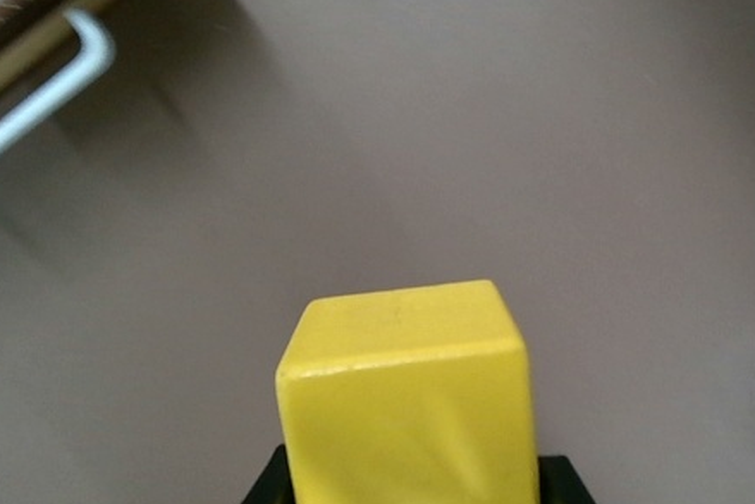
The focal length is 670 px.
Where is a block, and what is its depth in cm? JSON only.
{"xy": [408, 430], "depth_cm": 12.7}
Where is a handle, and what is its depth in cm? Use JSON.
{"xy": [18, 121], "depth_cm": 39.4}
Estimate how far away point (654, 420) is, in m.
0.57
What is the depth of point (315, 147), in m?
0.54
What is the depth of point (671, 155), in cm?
54.5
